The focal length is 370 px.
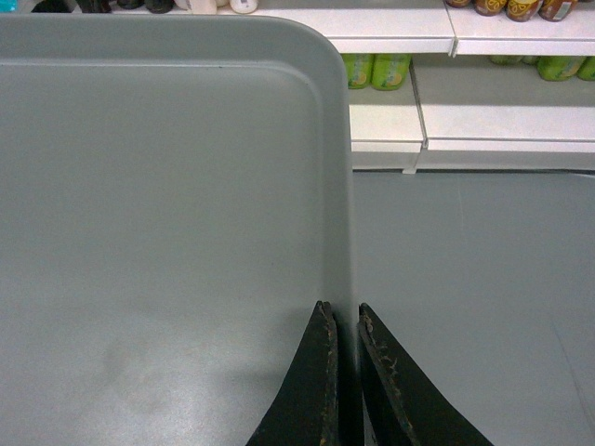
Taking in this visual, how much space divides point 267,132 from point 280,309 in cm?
6.7

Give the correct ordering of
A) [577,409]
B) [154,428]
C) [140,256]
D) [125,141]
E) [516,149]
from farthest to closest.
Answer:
[516,149] > [577,409] > [125,141] > [140,256] > [154,428]

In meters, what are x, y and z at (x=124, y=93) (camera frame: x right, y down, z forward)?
(-0.071, -0.053, 0.146)

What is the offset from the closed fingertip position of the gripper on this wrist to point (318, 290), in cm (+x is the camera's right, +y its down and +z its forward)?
(-0.5, -0.5, 0.7)

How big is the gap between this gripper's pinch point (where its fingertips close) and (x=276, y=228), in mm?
33

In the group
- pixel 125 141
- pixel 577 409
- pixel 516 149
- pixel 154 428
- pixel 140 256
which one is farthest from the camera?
pixel 516 149

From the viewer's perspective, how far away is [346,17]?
867mm

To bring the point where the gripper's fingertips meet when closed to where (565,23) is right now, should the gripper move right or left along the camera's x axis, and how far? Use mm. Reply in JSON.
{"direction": "right", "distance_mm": 590}

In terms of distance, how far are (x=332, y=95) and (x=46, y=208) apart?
0.104m

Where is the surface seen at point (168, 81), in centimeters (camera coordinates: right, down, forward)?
(-5.5, -5.9, 14.9)

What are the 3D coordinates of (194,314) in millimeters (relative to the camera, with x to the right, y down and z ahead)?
(-31, 25, 105)

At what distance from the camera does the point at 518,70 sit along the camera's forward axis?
1144 mm

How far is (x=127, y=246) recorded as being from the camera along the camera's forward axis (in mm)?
114

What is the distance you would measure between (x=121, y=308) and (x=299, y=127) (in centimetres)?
8.5

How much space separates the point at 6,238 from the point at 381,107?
106.8 cm

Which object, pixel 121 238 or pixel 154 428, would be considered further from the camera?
pixel 121 238

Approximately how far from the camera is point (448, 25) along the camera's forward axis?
0.848 metres

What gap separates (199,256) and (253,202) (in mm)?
25

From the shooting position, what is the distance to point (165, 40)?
0.492 ft

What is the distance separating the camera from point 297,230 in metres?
0.117

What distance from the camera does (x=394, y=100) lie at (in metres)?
1.087

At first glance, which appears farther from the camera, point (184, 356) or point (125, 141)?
point (125, 141)

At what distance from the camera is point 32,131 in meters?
0.139

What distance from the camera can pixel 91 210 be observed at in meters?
0.121

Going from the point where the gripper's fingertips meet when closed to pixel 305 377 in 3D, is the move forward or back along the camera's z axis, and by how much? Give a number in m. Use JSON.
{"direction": "back", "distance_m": 0.032}
